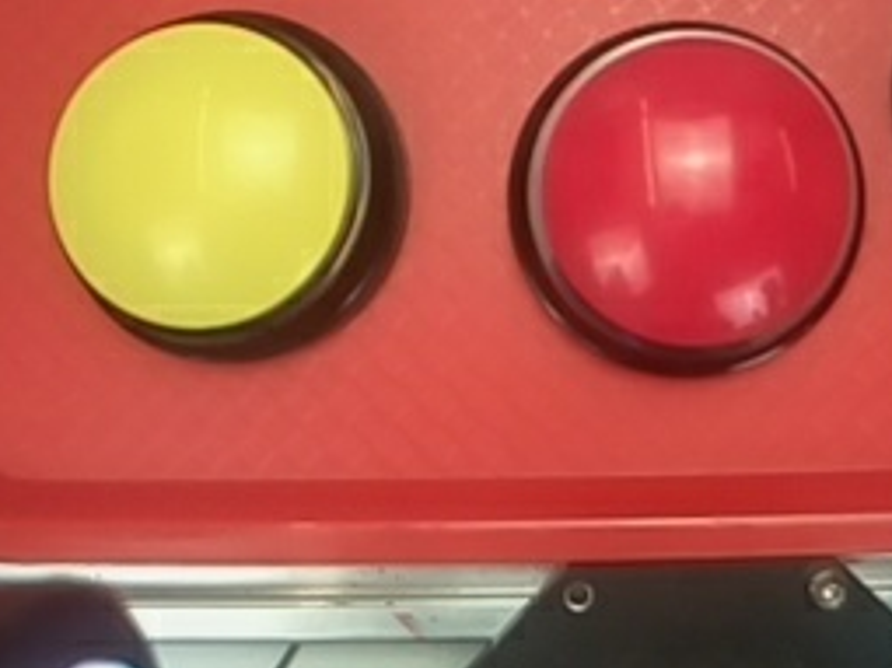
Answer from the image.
Input: Imagine looking back at the camera from the far side of the scene. Would the red button near (687, 194) be on your right or left compared to the yellow button near (211, 180)?
Output: Left
Input: Sweeping a sheet leftward across the whole view, which ends up covered first: the red button near (687, 194) or the yellow button near (211, 180)?
Output: The red button
